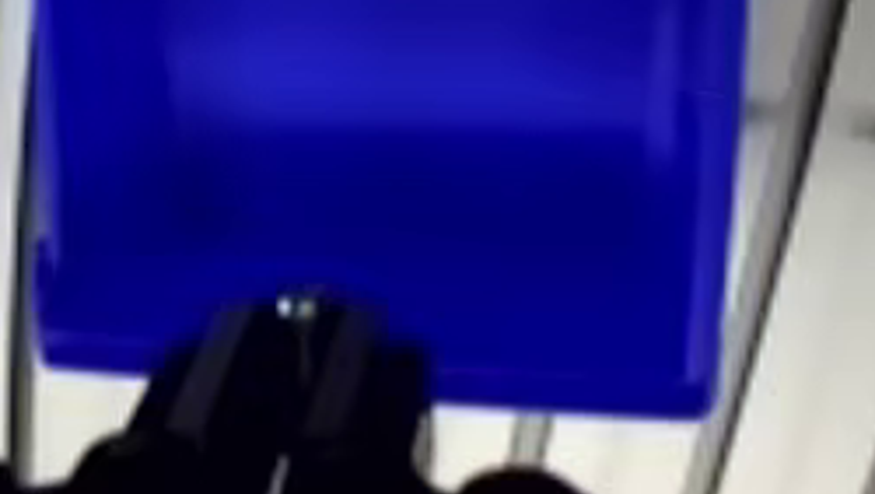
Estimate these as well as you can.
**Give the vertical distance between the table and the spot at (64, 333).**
~2.2 in

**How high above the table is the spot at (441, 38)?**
~0.0 in

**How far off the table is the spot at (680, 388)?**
~2.8 in

